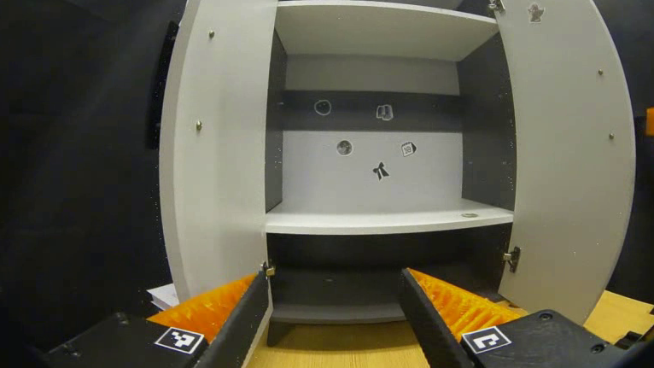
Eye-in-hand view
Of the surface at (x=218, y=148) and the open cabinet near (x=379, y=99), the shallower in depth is the surface at (x=218, y=148).
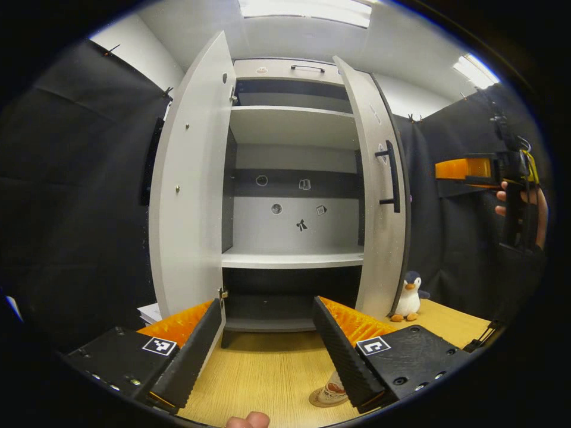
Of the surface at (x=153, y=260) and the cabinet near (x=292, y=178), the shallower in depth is the surface at (x=153, y=260).
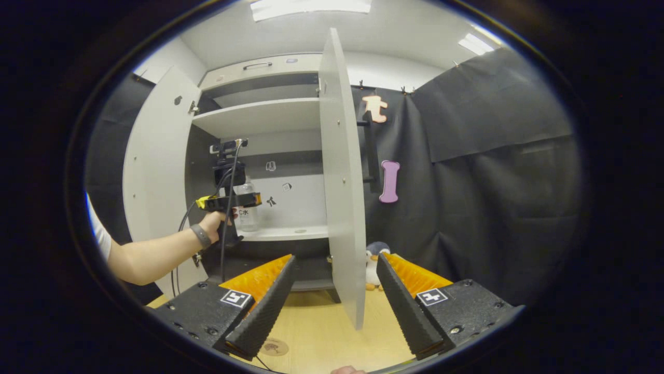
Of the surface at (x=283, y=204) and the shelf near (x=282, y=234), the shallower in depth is the shelf near (x=282, y=234).
